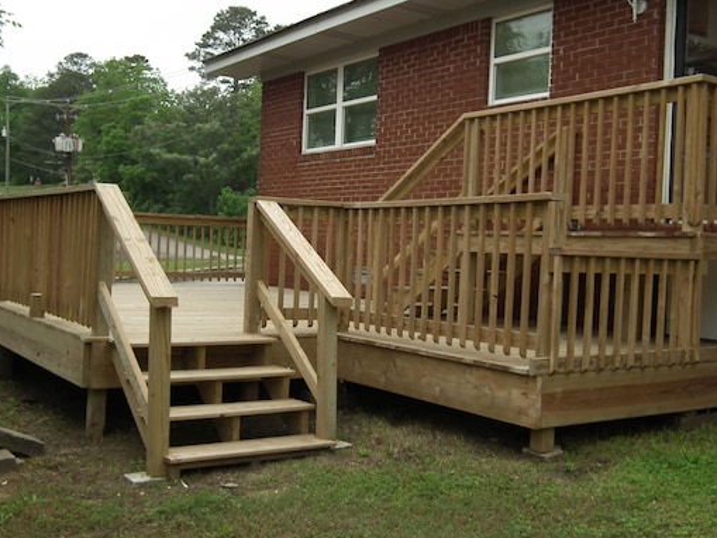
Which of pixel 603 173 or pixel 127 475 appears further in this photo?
pixel 603 173

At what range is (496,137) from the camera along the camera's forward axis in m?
6.61

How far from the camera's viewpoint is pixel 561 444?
526cm

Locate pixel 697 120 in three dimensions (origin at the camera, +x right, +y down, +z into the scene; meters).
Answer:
(2.22, -0.97, 5.45)

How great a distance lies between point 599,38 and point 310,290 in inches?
153

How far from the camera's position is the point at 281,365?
238 inches

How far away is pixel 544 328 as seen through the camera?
4861 millimetres

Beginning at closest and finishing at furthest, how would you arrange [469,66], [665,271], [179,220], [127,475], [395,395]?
1. [127,475]
2. [665,271]
3. [395,395]
4. [469,66]
5. [179,220]

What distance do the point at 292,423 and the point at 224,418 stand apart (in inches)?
21.7

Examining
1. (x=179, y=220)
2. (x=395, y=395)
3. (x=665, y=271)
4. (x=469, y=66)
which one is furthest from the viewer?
(x=179, y=220)

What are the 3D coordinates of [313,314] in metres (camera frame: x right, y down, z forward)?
(-0.35, 0.35, 6.39)

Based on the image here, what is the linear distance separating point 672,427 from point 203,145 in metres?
37.6

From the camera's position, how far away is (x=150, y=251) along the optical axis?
482 centimetres

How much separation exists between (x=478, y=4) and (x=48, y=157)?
72.4 m

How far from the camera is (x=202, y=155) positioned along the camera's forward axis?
1614 inches

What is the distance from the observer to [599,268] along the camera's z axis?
202 inches

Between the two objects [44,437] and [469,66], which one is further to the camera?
[469,66]

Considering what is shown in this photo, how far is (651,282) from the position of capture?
5303mm

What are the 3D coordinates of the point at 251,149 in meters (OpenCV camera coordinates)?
(-5.04, -5.60, 39.11)

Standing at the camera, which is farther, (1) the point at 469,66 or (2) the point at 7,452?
(1) the point at 469,66

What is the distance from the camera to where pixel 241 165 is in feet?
131

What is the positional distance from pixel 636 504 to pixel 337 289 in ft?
6.74

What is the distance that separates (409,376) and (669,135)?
3.30 meters
